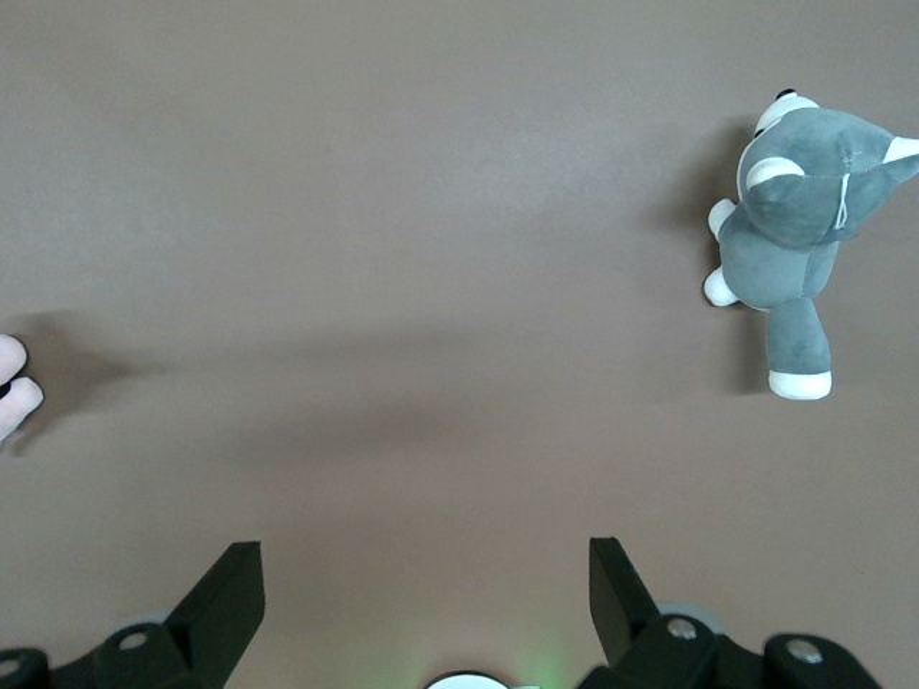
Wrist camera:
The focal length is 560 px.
In your own frame, how far and which ways do you need to move to touch the toy at pixel [819, 168]?
A: right 11.5 inches, down 6.6 inches, forward 11.3 inches B: left 11.5 inches, down 6.6 inches, forward 11.3 inches C: left 11.5 inches, up 6.6 inches, forward 11.3 inches D: right 11.5 inches, up 6.6 inches, forward 11.3 inches
D
